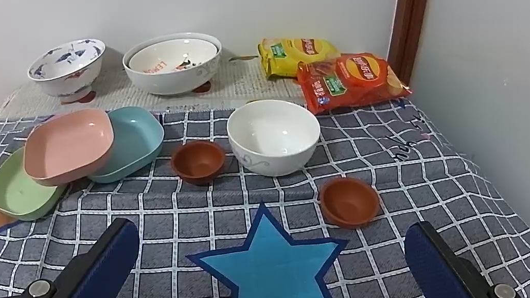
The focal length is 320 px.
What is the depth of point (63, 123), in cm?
41.9
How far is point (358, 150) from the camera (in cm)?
45.7
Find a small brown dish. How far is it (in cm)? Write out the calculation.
Pixel: (350, 203)
Edge pixels: (319, 193), (377, 212)
Size in the image = sqrt((377 - 319)^2 + (212 - 193)^2) = 61 px
Actual size: about 7.3 cm
Distance from the camera = focal length * actual size / size in the image = 320 * 7.3 / 61 = 38.3 cm
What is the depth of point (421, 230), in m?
0.096
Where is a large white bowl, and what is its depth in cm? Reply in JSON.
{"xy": [170, 63], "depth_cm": 64.5}
